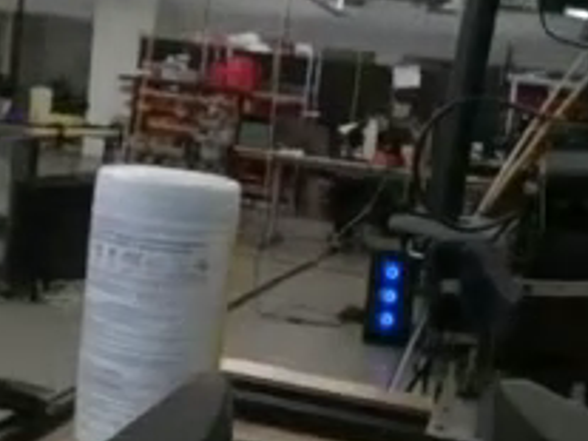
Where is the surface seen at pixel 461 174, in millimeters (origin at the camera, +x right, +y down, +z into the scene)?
(231, -62, 1276)

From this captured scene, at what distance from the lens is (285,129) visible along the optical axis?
5586 mm

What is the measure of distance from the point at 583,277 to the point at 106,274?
0.334 m

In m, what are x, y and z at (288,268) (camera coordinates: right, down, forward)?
(-0.034, 0.279, 5.266)

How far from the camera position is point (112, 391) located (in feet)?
2.211

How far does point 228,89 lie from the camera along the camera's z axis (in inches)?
219.54

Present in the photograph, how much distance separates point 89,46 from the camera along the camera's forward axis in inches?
218.35

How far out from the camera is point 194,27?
5588mm

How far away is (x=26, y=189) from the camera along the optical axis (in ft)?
15.663

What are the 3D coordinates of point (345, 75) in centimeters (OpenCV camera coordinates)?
(30.7, -87.0, 559.5)

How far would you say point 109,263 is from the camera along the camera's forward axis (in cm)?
66.7

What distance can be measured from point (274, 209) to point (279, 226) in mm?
113

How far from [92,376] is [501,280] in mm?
316

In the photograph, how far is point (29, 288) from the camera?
4854 mm

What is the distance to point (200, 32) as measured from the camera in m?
5.589
